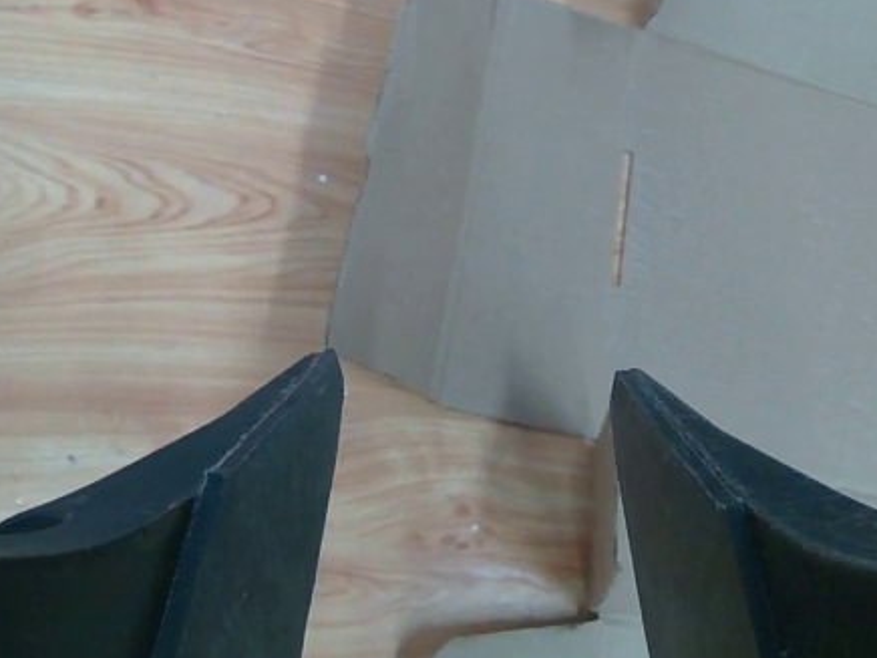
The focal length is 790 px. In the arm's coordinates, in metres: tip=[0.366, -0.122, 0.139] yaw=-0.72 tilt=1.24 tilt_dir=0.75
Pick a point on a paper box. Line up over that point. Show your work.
Paper box: pixel (801, 200)
Going straight down, the gripper lands at: (370, 457)
Gap right in the picture ≈ 0.182 m
Gap up in the picture ≈ 0.121 m
Picture right, in the arm's axes = (cos(yaw), sin(yaw)) = (cos(-0.72), sin(-0.72)) = (0.752, -0.659)
Picture up, in the arm's axes = (-sin(yaw), cos(yaw)) = (0.659, 0.752)
Move = gap right * picture right + gap up * picture up = 0.182 * (0.752, -0.659) + 0.121 * (0.659, 0.752) = (0.217, -0.029) m
Goal = tip + move = (0.366, -0.122) + (0.217, -0.029) = (0.583, -0.151) m
Length of the move = sqrt(0.217^2 + (-0.029)^2) = 0.219 m
Lined up before moving (within 0.02 m)? 0.219 >= 0.02, so no
